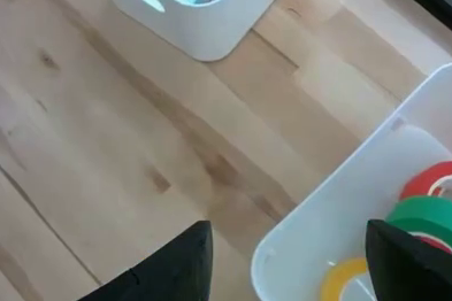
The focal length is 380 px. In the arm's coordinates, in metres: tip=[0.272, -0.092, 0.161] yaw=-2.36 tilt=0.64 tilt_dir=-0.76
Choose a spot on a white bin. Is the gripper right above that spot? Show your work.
White bin: pixel (301, 236)
Spot straight below the gripper: (282, 269)
Error right in the image: about 0.015 m
Error up in the image: about 0.025 m
Image right, in the arm's axes = (cos(yaw), sin(yaw)) = (cos(-2.36), sin(-2.36)) = (-0.710, -0.704)
Image up, in the arm's axes = (-sin(yaw), cos(yaw)) = (0.704, -0.710)
Move = error right * image right + error up * image up = 0.015 * (-0.710, -0.704) + 0.025 * (0.704, -0.710) = (0.007, -0.028) m
Goal = tip + move = (0.272, -0.092) + (0.007, -0.028) = (0.279, -0.120) m
Distance to move = sqrt(0.007^2 + (-0.028)^2) = 0.029 m
Lined up (within 0.02 m)? 0.029 >= 0.02, so no
